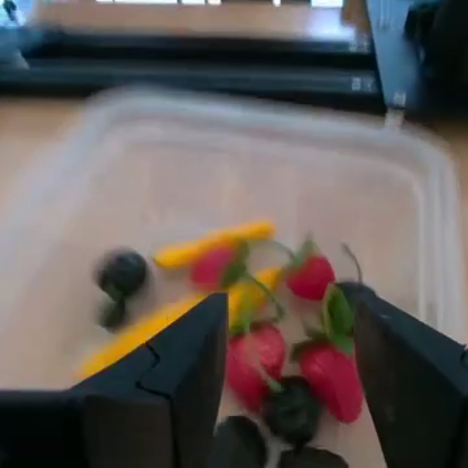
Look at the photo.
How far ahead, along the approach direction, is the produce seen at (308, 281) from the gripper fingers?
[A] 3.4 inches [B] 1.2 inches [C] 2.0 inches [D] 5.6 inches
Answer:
[A] 3.4 inches
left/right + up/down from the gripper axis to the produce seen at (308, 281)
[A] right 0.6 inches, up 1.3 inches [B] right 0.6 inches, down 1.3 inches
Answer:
[B] right 0.6 inches, down 1.3 inches
